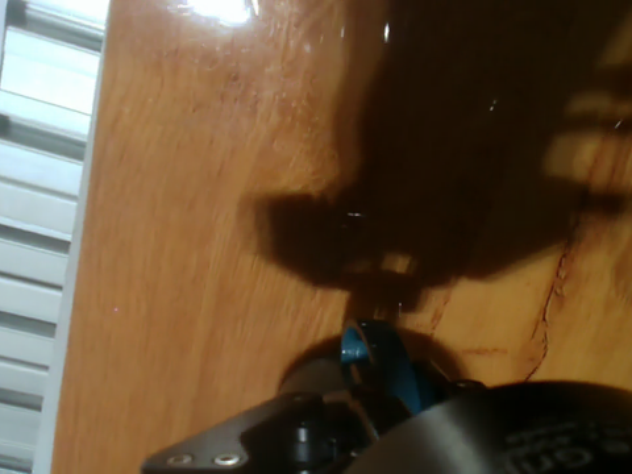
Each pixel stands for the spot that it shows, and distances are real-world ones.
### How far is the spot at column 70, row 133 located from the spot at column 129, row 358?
4.3 inches

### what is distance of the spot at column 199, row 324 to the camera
10.8 inches

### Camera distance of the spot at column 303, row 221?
10.0 inches

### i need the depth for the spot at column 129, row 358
11.0 inches

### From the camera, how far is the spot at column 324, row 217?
10.0 inches

